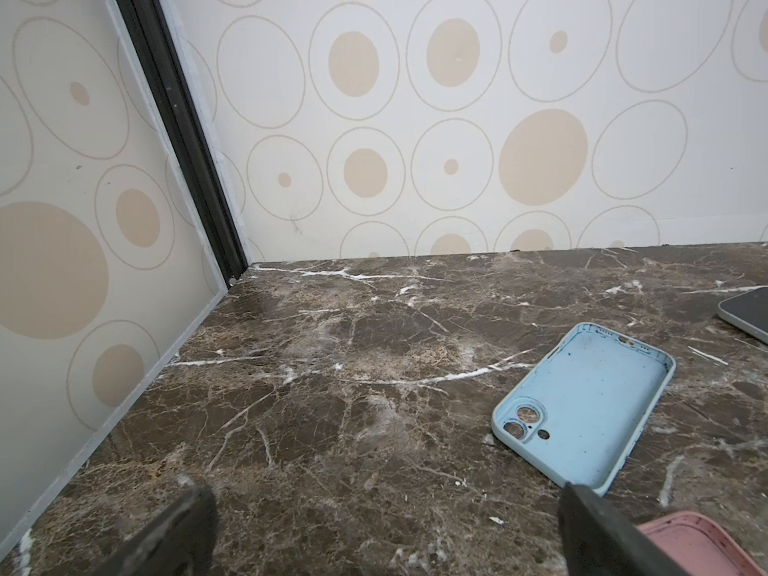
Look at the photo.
the on-screen vertical direction for getting the phone case seen at (570, 418) to the pink case seen at (687, 534) is down
On the horizontal axis of the image, the pink case seen at (687, 534) is positioned relative to the gripper on the right.
For the pink case seen at (687, 534) to get to the phone case seen at (570, 418), it must be dragged across the image to the left.
